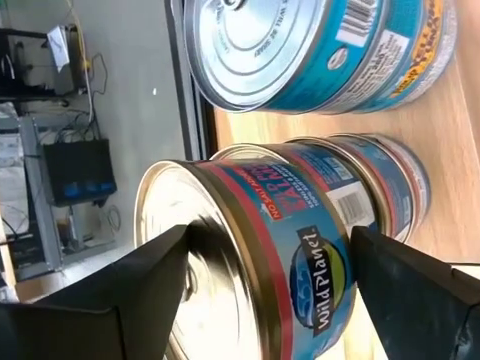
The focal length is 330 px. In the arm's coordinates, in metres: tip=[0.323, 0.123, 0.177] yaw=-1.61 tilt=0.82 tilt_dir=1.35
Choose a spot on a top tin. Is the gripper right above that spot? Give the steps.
Top tin: pixel (261, 250)
Spot straight below the gripper: (273, 239)
Gap right in the picture ≈ 0.011 m, after correcting for the viewing angle (in raw pixels, the point is left of the landing spot)
Gap up in the picture ≈ 0.004 m
Picture right, in the arm's axes = (cos(yaw), sin(yaw)) = (cos(-1.61), sin(-1.61)) = (-0.039, -0.999)
Picture up, in the arm's axes = (-sin(yaw), cos(yaw)) = (0.999, -0.039)
Move = gap right × picture right + gap up × picture up = 0.011 × (-0.039, -0.999) + 0.004 × (0.999, -0.039) = (0.004, -0.011) m
Target = tip + move = (0.323, 0.123) + (0.004, -0.011) = (0.327, 0.112) m
Distance to move = √(0.004² + (-0.011)²) = 0.012 m
Lined up (within 0.02 m)? 0.012 < 0.02, so yes
